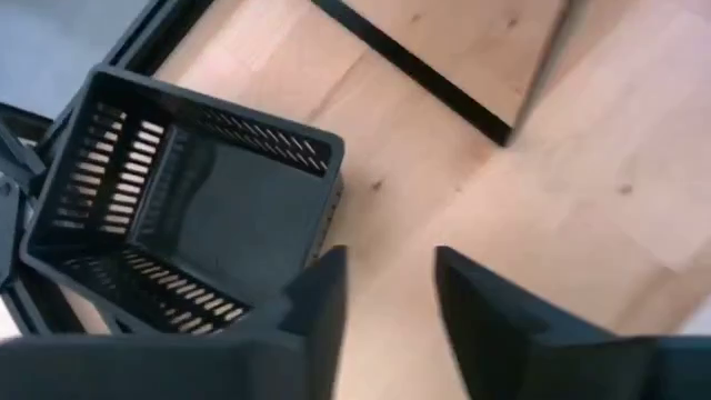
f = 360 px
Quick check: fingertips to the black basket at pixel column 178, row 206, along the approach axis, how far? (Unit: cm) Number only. 11.9
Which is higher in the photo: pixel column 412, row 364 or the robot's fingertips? The robot's fingertips.
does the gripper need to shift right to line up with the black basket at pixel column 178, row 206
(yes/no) No.
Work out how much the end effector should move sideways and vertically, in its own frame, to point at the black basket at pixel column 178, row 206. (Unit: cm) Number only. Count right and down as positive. -12.6, 2.5
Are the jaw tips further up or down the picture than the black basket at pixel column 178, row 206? Down.
